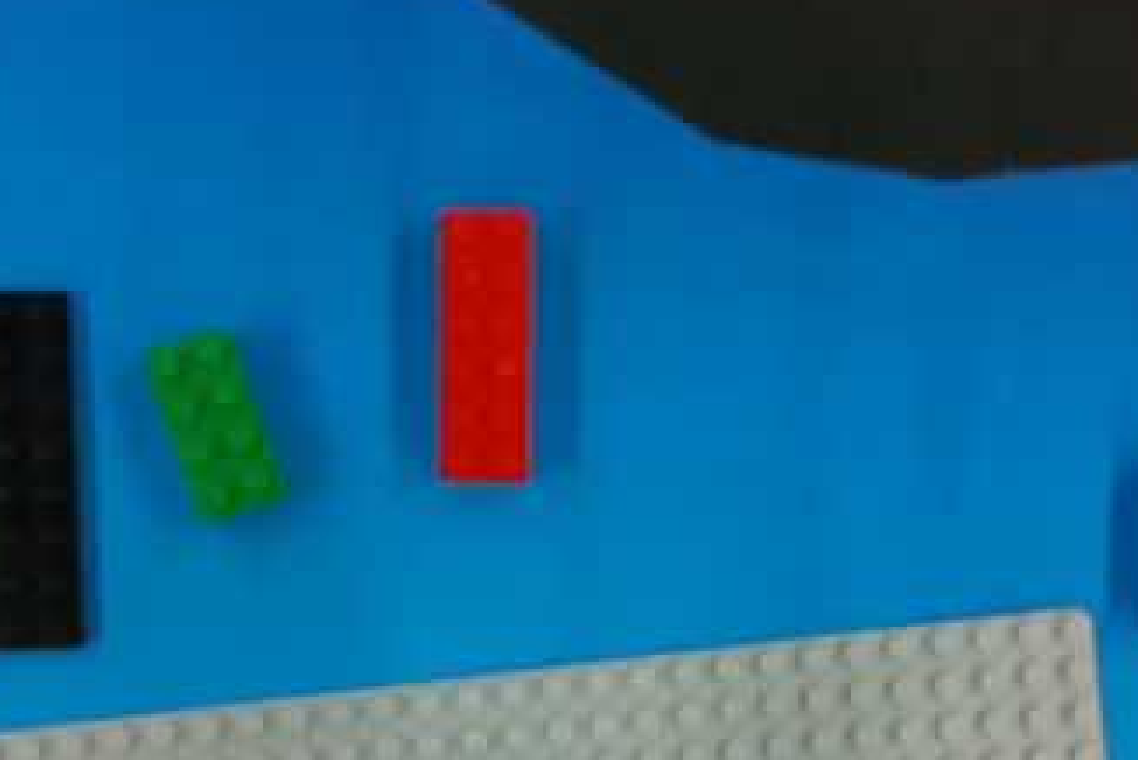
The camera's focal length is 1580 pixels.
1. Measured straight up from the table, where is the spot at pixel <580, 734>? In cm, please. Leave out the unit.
0.0
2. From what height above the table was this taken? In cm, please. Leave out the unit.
29.0
